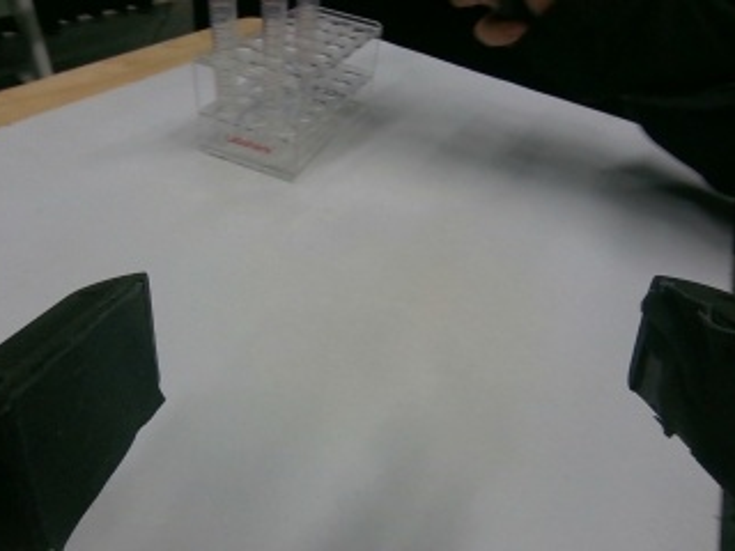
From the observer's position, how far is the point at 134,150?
366mm

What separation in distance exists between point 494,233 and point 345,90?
0.182m

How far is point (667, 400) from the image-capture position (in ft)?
0.274

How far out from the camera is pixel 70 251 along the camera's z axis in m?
0.282

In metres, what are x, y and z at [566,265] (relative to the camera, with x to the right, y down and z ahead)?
(0.131, -0.007, 0.335)

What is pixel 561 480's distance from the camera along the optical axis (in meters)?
0.221

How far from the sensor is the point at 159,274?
11.01 inches

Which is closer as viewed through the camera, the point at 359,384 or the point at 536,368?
the point at 359,384

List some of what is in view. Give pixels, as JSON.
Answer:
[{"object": "clear rack", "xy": [285, 104]}]

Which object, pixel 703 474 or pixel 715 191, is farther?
pixel 715 191

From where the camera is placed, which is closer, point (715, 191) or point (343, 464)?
point (343, 464)

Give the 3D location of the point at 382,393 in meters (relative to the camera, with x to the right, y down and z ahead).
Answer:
(0.007, 0.057, 0.243)

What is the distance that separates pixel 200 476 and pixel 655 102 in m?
0.383

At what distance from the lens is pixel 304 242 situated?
1.041 feet

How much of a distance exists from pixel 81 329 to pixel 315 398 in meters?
0.176

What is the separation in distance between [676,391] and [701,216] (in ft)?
1.269

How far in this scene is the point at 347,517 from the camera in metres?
0.198

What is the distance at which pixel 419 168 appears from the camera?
15.82 inches
